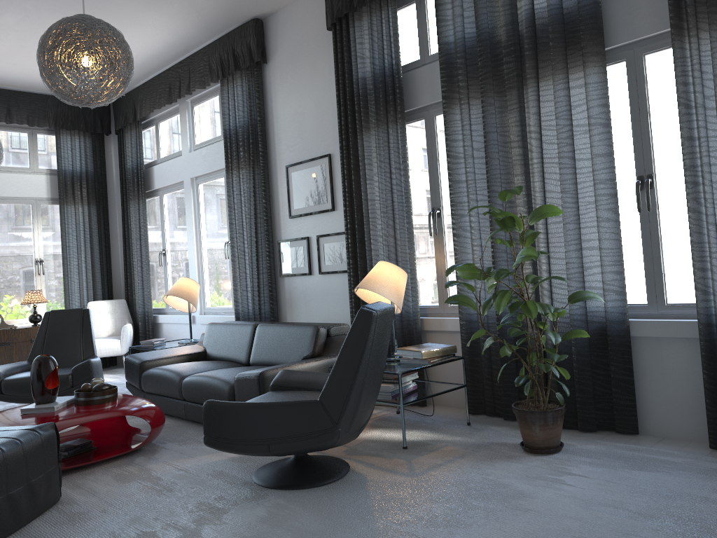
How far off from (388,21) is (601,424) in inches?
118

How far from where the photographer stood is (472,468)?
116 inches

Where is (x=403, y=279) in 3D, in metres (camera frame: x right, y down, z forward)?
(0.28, 0.22, 3.83)

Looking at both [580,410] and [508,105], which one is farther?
[508,105]

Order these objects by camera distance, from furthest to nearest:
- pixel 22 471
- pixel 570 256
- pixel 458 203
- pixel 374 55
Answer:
1. pixel 374 55
2. pixel 458 203
3. pixel 570 256
4. pixel 22 471

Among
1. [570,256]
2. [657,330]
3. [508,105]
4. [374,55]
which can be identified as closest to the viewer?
[657,330]

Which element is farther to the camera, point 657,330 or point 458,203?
point 458,203

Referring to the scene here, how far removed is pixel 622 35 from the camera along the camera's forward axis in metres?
3.33

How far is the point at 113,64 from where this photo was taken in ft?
12.3

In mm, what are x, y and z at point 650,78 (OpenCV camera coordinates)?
(1547, -876, 3291)

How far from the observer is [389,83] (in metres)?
4.41

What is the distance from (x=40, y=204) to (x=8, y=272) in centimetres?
86

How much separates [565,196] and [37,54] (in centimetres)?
303

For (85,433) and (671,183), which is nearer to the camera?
(671,183)

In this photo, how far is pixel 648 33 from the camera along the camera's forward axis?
3.23 m

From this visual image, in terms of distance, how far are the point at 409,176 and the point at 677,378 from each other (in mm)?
2184

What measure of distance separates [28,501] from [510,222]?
254 centimetres

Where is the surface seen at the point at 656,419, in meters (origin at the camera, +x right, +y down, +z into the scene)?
(1.56, 0.92, 3.25)

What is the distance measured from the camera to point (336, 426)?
8.87ft

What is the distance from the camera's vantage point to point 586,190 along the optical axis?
11.3 feet

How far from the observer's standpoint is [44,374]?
357 cm

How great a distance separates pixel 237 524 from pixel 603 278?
222cm

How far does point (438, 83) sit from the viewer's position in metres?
4.23
